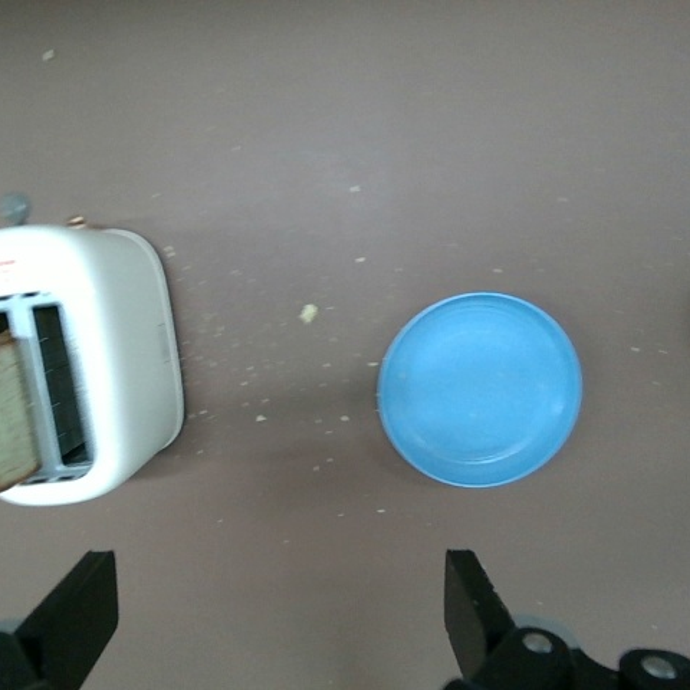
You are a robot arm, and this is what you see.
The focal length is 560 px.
The white toaster: which way does the plate @ (480, 374) have to move to get there, right or left?
=> left
Quick check: is the plate @ (480, 374) too wide for fingers that open to 300 millimetres?
=> no
